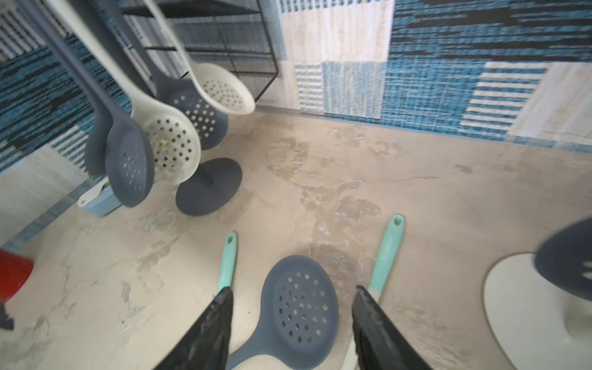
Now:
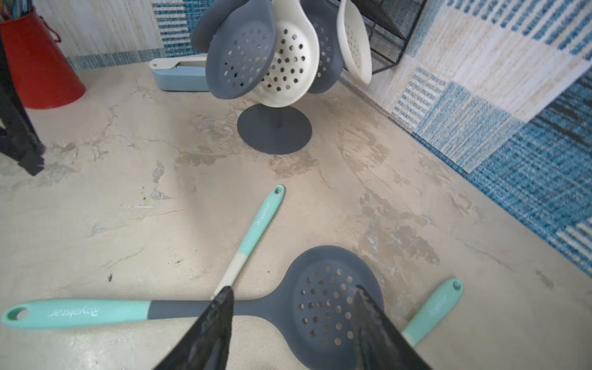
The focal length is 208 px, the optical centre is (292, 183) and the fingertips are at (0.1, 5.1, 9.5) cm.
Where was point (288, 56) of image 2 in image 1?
[172, 137]
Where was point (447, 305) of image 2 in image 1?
[395, 242]
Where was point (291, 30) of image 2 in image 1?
[162, 118]
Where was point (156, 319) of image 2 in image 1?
out of view
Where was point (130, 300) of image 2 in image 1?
out of view
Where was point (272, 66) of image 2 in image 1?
[164, 153]
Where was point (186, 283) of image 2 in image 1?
out of view
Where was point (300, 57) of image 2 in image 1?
[182, 132]
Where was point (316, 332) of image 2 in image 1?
[302, 336]
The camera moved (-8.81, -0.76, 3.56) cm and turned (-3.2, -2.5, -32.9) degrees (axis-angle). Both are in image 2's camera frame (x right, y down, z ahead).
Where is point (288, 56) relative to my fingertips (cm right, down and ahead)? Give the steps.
Same point in image 1: (172, 137)
Lens distortion: small
Corrected for the turn = (172, 137) rotated by (3.2, 2.5, 32.9) degrees = (228, 71)
Shift in x = 228 − 288 = -60 px
Pixels from centre = 228 − 292 = -64 px
Depth = (focal length × move right − pixels from centre × move ahead) / shift = (208 × (-8.81) − (-64) × 3.56) / (-60) = (-1832.48 − (-227.84)) / (-60) = -1604.64 / (-60) = 26.7 cm
Right of the camera ≈ -0.5 cm
Down from the camera ≈ -15.2 cm
From the fingertips = (right, down, depth) − fingertips = (-0.5, -15.2, 26.7) − (0.1, 5.1, 9.5) = (-0.6, -20.3, 17.2) cm
Between the fingers? no
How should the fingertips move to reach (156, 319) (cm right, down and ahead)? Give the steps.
Same point in image 1: out of view, so can't triangulate
Estimated depth ≈ 19.1 cm
Right of the camera ≈ -12.6 cm
Down from the camera ≈ 11.7 cm
From the fingertips = (right, down, depth) − fingertips = (-12.6, 11.7, 19.1) − (0.1, 5.1, 9.5) = (-12.7, 6.6, 9.6) cm
Between the fingers? no
